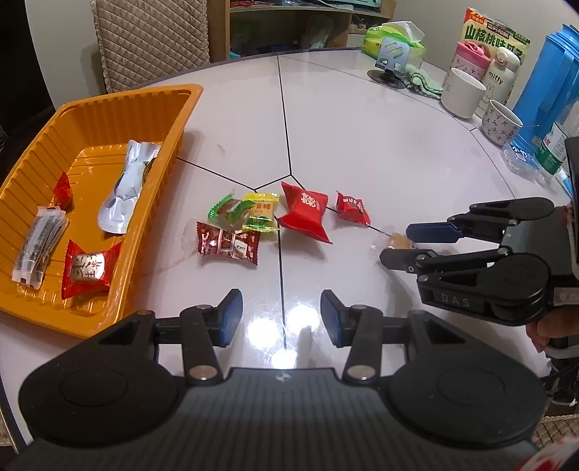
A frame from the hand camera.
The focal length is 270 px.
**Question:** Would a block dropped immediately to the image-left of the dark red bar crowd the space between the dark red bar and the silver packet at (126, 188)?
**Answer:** yes

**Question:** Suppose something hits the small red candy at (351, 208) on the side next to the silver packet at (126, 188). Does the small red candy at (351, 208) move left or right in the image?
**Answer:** right

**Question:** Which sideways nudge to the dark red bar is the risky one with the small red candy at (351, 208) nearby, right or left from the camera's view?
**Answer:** right

